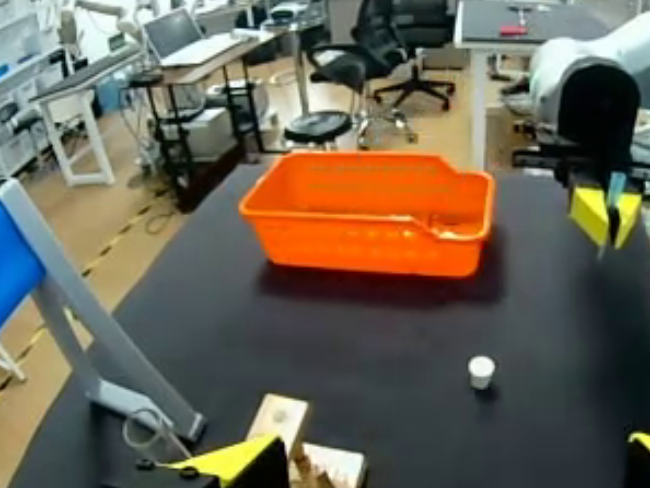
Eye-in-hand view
Q: Which of pixel (257, 475) and pixel (556, 230) is at the greater distance from the camera?
A: pixel (556, 230)
Q: What distance separates pixel (257, 475) from pixel (239, 68)? (Unit: mm)
A: about 4838 mm
Q: Which has the lower depth value, pixel (239, 68) or pixel (235, 430)?
A: pixel (235, 430)
Q: What's the distance to pixel (392, 338) from the camera position? (Unit: mm)
A: about 467 mm
Q: Tell me the distance between the camera and pixel (281, 55). (Unit: mm)
A: about 4702 mm
Q: What's the distance from my viewpoint to pixel (274, 64)? (Unit: mm)
A: about 4609 mm
